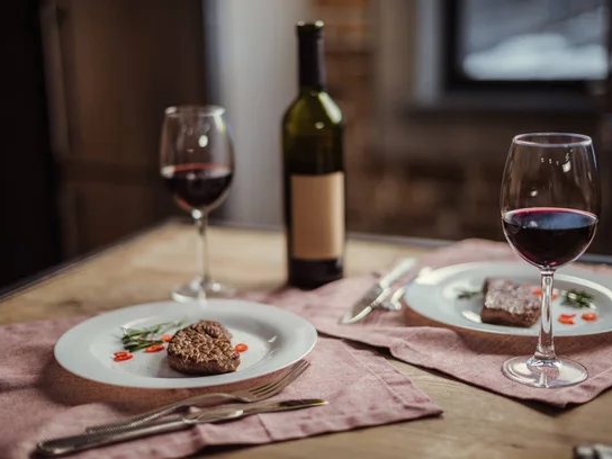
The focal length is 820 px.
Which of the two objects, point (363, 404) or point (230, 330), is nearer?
point (363, 404)

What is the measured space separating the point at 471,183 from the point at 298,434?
2.05 m

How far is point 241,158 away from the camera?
2.99 meters

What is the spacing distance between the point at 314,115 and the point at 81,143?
1.94m

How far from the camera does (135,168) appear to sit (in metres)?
2.93

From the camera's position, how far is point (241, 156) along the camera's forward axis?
299 centimetres

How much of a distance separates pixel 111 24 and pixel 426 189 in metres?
1.23

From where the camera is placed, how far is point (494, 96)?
2.67m

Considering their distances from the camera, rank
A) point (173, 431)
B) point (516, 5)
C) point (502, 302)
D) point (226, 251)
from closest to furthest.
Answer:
point (173, 431) < point (502, 302) < point (226, 251) < point (516, 5)

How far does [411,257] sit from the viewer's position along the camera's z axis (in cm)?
138

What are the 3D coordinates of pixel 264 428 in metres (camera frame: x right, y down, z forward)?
(-0.04, 0.19, 0.78)

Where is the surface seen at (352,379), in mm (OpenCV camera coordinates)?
(50, 162, 880)

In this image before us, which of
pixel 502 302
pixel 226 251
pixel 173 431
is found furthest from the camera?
pixel 226 251

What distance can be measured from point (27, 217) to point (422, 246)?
6.92ft

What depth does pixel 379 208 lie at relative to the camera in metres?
2.87

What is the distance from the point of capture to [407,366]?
0.93m

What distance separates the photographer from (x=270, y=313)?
1028 mm

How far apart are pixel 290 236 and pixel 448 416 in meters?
0.48

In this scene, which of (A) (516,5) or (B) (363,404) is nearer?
(B) (363,404)

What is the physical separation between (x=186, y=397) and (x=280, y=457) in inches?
5.9

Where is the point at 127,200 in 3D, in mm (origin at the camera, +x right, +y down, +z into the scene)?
(-651, -105, 2972)

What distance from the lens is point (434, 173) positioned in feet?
9.07

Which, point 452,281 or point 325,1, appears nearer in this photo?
point 452,281
